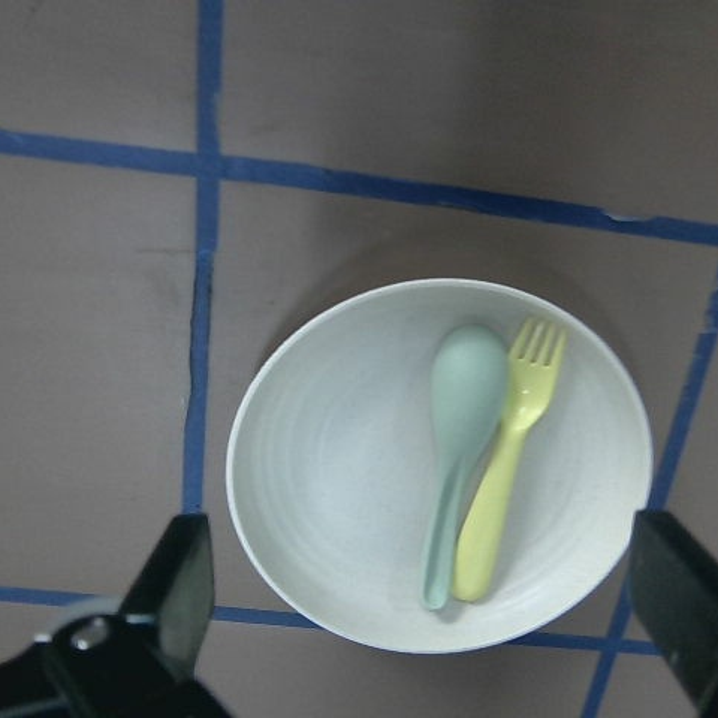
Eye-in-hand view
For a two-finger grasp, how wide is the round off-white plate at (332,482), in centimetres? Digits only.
19.9

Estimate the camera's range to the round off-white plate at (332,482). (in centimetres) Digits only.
35.0

